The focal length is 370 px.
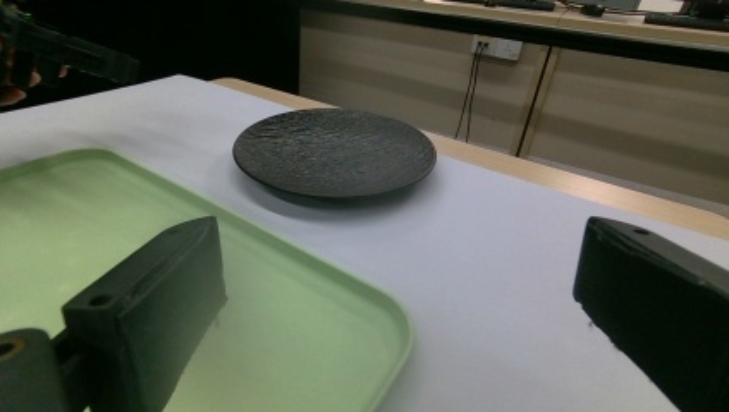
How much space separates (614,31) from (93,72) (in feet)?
4.198

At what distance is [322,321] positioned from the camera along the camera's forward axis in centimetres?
22.5

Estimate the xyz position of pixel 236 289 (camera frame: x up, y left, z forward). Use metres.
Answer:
(-0.054, 0.083, 0.243)

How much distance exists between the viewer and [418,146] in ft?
1.341

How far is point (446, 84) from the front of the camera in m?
1.564

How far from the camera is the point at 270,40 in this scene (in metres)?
1.246

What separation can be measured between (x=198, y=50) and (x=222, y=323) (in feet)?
3.249

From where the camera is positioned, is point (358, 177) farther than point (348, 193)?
Yes

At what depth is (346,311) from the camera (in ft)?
0.764

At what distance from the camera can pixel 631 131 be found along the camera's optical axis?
130.9 cm

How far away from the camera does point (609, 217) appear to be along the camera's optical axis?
13.57 inches

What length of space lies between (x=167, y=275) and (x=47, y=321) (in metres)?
0.214

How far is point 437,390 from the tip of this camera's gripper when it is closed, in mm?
127

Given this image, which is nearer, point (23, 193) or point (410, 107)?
point (23, 193)

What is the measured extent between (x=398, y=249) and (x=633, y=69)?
137.6cm

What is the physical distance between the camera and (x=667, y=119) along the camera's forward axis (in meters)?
1.242

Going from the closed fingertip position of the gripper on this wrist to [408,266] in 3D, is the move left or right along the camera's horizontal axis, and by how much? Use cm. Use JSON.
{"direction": "right", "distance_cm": 2.4}

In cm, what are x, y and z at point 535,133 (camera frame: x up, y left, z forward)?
(29.4, -68.5, 147.5)

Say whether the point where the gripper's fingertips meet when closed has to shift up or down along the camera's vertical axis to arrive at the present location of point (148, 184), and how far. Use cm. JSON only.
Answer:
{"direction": "up", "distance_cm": 2.9}

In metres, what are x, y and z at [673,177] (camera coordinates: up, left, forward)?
(0.104, -1.098, 1.309)

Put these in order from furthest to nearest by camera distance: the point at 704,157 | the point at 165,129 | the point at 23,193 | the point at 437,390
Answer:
the point at 704,157 > the point at 165,129 > the point at 23,193 > the point at 437,390

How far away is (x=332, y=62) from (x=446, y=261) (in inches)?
66.60

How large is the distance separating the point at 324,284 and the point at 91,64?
9.99 inches

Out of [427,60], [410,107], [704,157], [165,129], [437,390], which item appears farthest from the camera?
[410,107]

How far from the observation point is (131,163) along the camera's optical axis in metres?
0.351

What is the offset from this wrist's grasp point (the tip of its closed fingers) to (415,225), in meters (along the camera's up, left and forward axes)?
(-0.008, -0.035, 0.205)
